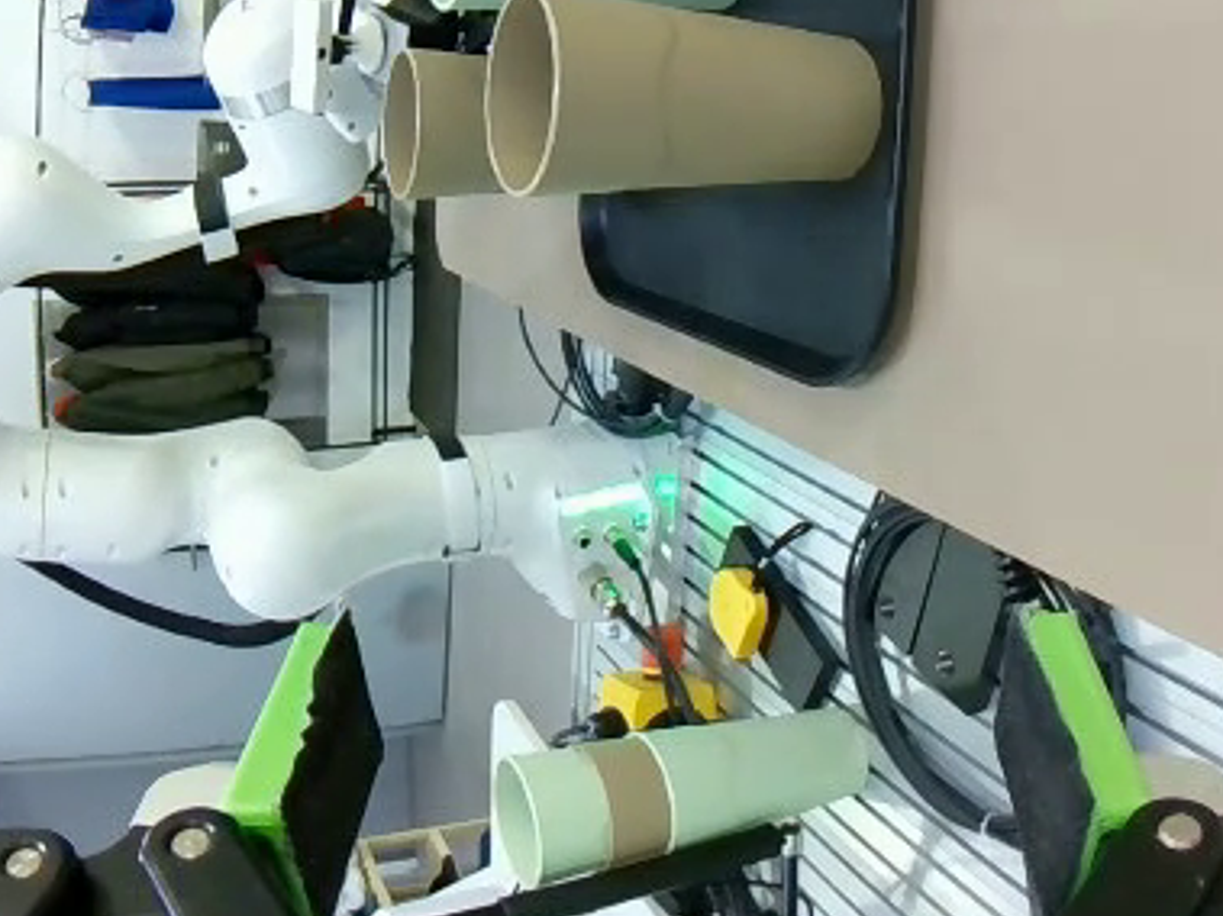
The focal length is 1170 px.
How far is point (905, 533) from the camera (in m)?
0.71
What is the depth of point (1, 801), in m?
4.05
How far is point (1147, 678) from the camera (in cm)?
54.9
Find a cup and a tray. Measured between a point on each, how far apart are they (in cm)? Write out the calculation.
Cup: at (608, 91), depth ≈ 43.3 cm
Tray: at (782, 272), depth ≈ 58.2 cm
Offset across the image ≈ 10.2 cm
Depth offset = 58.2 - 43.3 = 14.9 cm
Straight-line distance = √(offset across the image² + depth offset²) = √(10.2² + 14.9²) = 18.1 cm
